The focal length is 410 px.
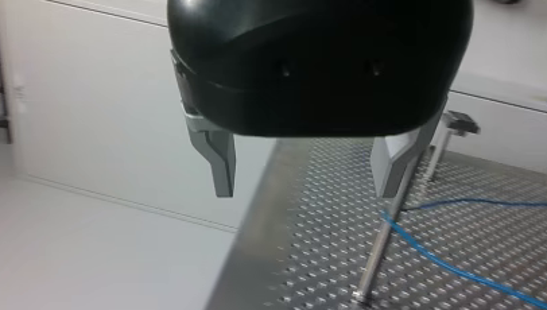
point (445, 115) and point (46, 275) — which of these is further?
point (46, 275)

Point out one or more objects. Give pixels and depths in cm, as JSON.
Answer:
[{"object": "post", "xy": [381, 247], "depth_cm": 34.9}]

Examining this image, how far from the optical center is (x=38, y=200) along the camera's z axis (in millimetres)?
1505

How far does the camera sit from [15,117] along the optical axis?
1.489 meters

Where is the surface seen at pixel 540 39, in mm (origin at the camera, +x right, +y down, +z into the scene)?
(831, -358, 1280)

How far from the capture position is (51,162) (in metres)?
1.547

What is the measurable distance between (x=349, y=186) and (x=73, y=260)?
3.455ft

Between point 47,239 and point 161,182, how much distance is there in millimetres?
404

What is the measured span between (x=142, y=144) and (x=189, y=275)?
486 millimetres

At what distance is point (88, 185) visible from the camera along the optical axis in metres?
1.563

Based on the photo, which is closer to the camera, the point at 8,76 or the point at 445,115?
the point at 445,115

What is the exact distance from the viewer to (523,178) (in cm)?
73.5

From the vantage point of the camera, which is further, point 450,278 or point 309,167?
point 309,167

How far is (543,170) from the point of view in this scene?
1.228 metres

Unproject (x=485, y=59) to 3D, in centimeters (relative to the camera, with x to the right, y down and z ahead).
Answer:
(68.6, -30.7, 133.6)

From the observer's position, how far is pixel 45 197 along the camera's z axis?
152.8 centimetres

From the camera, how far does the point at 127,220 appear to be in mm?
1500

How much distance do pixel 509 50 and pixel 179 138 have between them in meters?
1.112
